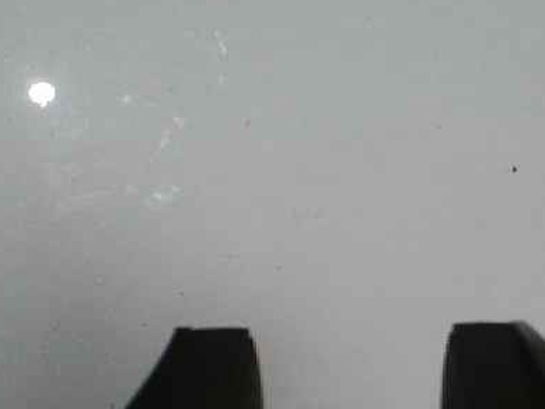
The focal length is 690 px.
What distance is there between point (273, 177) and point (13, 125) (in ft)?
0.428

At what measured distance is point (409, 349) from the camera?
32.9 cm

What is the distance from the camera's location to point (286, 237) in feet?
1.136

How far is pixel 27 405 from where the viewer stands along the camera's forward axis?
1.000ft

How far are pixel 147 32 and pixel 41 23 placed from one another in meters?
0.055

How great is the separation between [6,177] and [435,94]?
0.230m

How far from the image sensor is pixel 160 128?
0.363 metres

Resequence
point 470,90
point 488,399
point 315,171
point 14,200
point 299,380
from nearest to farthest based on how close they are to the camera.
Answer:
point 488,399
point 299,380
point 14,200
point 315,171
point 470,90

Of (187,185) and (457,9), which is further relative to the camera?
(457,9)

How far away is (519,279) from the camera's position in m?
0.349

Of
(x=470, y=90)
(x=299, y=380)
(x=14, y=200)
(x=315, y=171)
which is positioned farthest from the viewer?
(x=470, y=90)

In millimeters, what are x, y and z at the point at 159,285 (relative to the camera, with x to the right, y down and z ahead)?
(-53, 38, 330)

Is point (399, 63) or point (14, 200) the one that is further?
point (399, 63)

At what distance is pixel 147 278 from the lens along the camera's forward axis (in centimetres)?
33.1

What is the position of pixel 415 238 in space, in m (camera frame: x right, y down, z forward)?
(0.074, 0.018, 0.353)

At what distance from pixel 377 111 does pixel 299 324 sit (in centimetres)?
13.0

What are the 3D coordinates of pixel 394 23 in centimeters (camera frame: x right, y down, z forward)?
(7.3, -10.9, 40.8)

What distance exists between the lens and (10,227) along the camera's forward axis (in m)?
0.335

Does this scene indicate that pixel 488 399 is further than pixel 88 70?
No

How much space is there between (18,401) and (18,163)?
0.113 m

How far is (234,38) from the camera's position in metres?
0.391

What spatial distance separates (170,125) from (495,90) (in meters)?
0.188

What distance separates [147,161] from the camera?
35.5 centimetres
